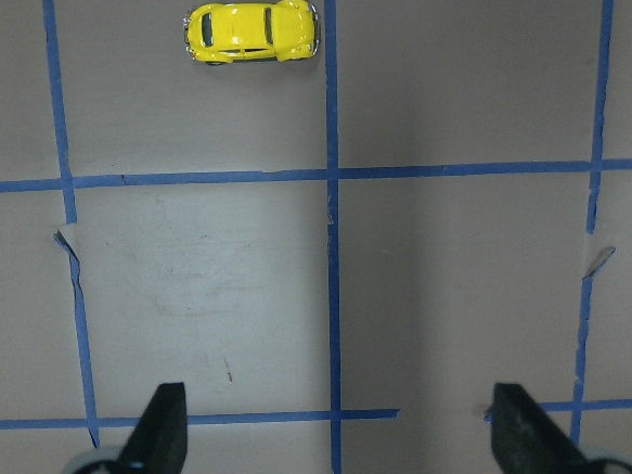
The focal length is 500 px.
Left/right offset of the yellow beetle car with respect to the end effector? Roughly 7.3cm left.
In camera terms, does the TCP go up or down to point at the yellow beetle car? The answer is up.
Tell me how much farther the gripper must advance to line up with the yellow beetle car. 26.8cm forward.
